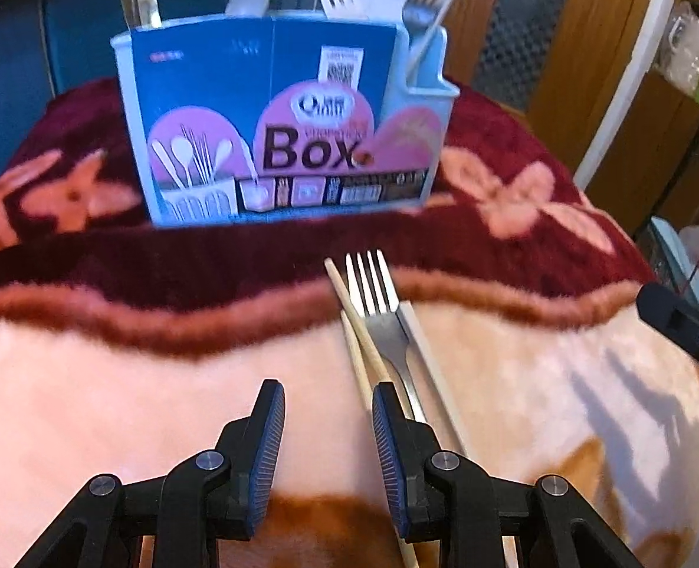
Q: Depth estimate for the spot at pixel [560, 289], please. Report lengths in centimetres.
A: About 20.7 cm.
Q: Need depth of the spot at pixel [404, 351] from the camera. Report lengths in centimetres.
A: 16.1 cm from the camera.
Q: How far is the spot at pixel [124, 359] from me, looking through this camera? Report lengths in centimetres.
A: Somewhere near 13.6 cm.
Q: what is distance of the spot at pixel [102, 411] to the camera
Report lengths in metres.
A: 0.119 m.
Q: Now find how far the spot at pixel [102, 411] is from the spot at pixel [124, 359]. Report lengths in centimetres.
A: My estimate is 2.6 cm.
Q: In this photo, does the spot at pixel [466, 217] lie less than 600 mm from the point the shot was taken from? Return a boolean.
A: true
